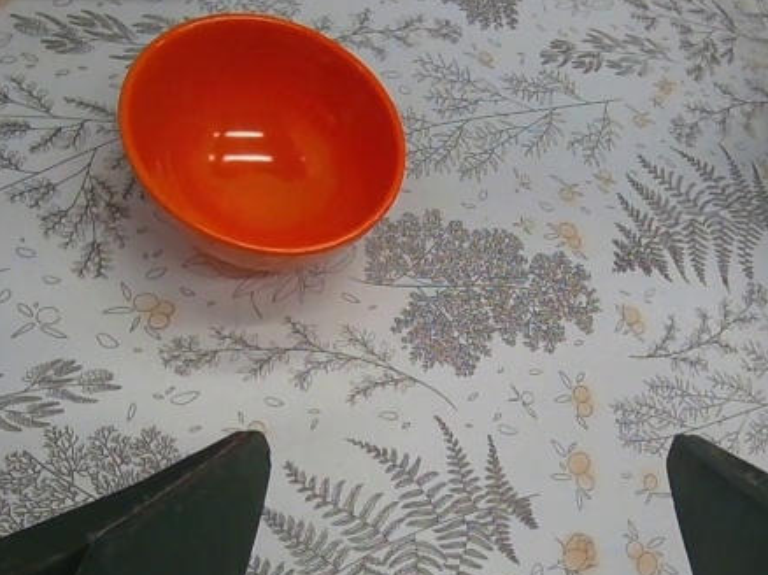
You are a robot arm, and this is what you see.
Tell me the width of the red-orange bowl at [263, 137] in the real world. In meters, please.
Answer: 0.110
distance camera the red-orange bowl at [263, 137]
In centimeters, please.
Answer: 31.1
